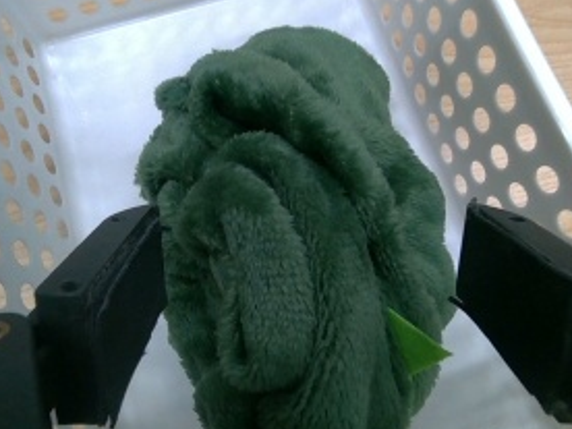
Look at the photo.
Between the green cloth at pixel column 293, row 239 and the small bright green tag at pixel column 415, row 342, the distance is 4.0 centimeters.
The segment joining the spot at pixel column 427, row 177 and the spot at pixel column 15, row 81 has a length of 15.9 centimeters.
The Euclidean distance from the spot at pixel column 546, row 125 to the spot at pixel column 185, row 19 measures 16.1 centimeters.
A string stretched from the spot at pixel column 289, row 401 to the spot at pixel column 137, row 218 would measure 4.8 centimeters.
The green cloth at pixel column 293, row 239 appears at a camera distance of 9.5 centimeters.
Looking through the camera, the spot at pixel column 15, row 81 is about 16.7 centimeters away.
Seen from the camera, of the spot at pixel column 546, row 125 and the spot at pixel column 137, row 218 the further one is the spot at pixel column 546, row 125.
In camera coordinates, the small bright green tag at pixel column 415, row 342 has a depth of 10.7 centimeters.
